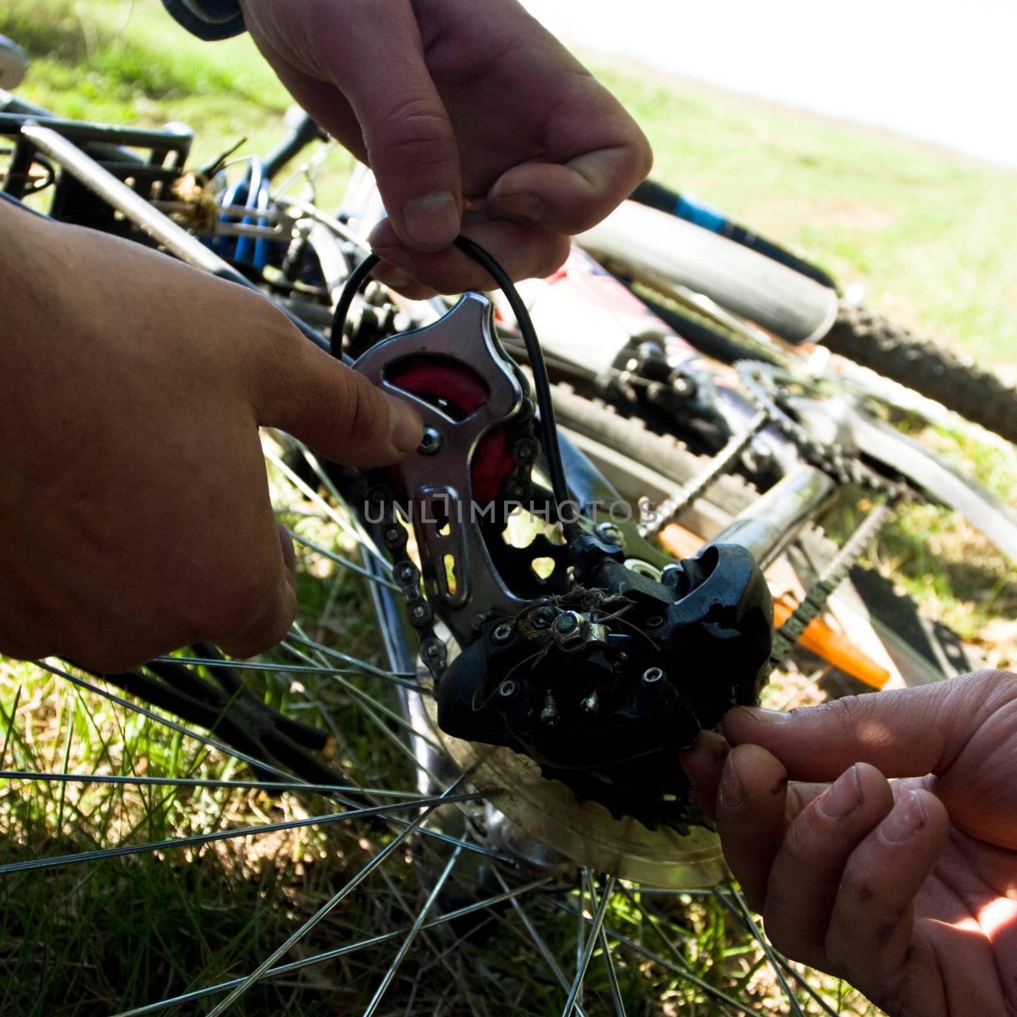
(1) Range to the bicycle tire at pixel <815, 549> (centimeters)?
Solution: 82.2 centimetres from the camera.
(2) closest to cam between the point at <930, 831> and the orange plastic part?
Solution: Should be the point at <930, 831>.
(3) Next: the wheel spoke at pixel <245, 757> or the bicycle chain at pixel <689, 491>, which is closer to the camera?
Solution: The wheel spoke.
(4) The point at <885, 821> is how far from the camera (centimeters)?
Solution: Estimated at 50.5 centimetres.
